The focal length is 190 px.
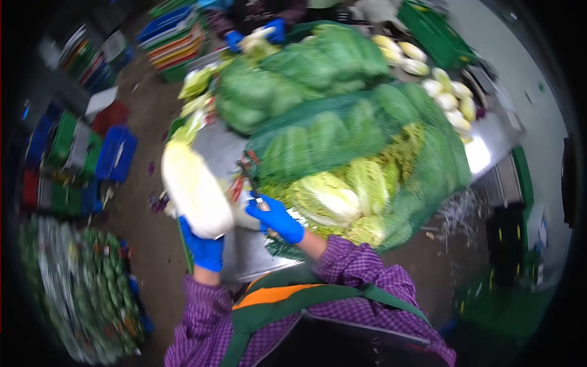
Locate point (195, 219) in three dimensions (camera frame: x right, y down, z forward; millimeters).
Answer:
(-168, 67, 294)

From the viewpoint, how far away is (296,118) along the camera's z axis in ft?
1.78

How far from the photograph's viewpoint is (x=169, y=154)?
294mm

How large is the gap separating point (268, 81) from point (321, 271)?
22.00 inches

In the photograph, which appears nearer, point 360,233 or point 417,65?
point 360,233

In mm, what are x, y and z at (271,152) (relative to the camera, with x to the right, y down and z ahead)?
(-67, -97, 622)

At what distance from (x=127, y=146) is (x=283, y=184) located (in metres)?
1.85

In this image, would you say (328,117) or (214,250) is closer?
(214,250)

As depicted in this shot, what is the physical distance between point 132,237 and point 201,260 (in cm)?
189.3

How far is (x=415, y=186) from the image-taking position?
16.00 inches

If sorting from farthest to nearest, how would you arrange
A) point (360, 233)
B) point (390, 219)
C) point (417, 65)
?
1. point (417, 65)
2. point (360, 233)
3. point (390, 219)

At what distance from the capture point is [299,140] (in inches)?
22.75

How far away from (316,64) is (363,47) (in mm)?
210

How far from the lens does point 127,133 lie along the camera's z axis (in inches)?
54.96

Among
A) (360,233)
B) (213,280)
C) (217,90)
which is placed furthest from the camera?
(217,90)

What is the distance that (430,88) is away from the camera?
2.223ft

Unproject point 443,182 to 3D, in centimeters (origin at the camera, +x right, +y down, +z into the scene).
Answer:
(40.4, 0.5, 37.5)

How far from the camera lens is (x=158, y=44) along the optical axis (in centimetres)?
128.1

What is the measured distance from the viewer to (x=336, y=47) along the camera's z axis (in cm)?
52.1

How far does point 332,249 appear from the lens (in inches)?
13.70

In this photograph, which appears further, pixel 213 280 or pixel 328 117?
pixel 328 117

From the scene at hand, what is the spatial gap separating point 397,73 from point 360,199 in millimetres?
760

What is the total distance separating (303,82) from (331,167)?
30.8 cm
